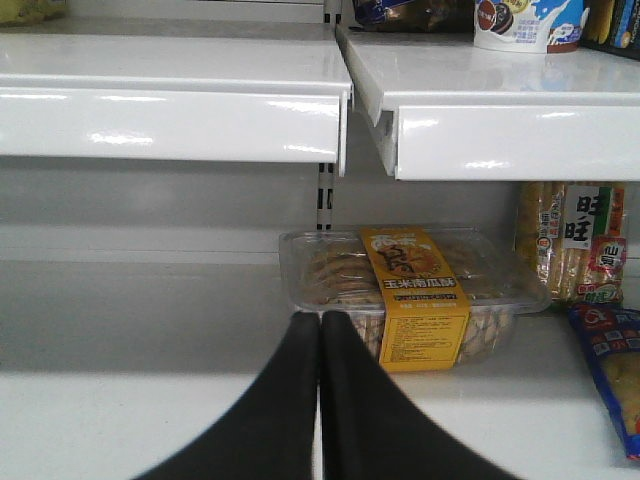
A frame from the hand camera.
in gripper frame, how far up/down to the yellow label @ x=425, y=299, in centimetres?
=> 14.2 centimetres down
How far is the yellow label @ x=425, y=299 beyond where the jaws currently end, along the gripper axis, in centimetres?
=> 26.8 centimetres
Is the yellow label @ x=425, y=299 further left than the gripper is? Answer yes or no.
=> no
